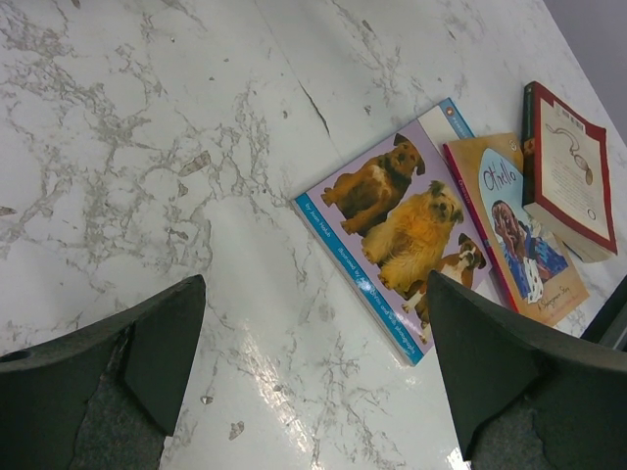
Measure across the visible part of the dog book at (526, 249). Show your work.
True span ≈ 19.6 cm
Edges: (475, 138), (559, 320)
Apparent span = sqrt((559 - 475)^2 + (320 - 138)^2) = 200 px
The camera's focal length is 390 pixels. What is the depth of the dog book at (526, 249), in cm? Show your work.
Distance from the camera = focal length * true span / apparent span = 390 * 19.6 / 200 = 38.2 cm
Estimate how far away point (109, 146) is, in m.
0.233
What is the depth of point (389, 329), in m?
0.281
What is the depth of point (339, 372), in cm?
26.2
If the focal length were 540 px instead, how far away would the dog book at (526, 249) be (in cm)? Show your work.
Distance from the camera = focal length * true span / apparent span = 540 * 19.6 / 200 = 52.9 cm
